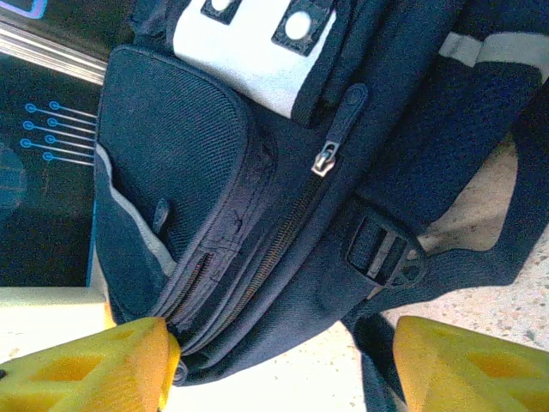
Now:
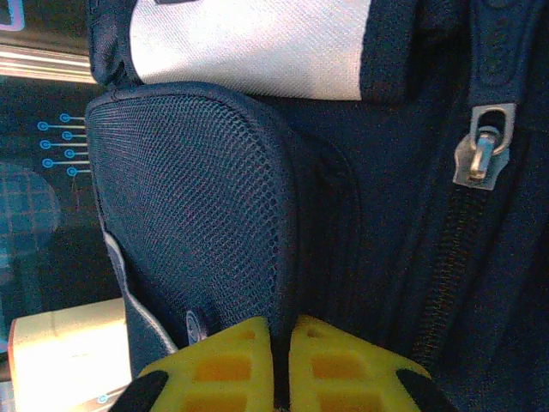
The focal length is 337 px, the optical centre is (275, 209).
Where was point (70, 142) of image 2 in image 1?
[53, 129]
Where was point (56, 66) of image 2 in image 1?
[59, 58]
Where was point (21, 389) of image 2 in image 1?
out of view
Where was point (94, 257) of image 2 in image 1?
[48, 243]
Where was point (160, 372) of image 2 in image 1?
on the gripper
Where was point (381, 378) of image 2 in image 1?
on the gripper
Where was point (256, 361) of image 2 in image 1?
on the gripper
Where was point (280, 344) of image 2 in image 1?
on the gripper
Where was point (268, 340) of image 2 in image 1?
on the gripper
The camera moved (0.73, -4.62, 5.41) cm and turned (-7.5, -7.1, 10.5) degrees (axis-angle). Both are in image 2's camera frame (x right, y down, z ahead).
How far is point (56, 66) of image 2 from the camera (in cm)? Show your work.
In image 1: (59, 58)
Lens distortion: small
Corrected for the turn = (59, 58) rotated by (7.5, 7.1, -10.5) degrees = (76, 54)
Disparity in x = 76 − 56 = 20 px
Pixels from centre = 76 − 275 = -199 px
Depth = (focal length × move right − pixels from centre × move ahead) ÷ disparity = (337 × 0.73 − (-199) × 5.41) ÷ 20 = (246.01 − (-1076.59)) ÷ 20 = 1322.6 ÷ 20 = 66.1 cm
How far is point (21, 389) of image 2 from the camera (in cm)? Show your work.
In image 1: out of view, so can't triangulate
Depth by eye ≈ 45.9 cm
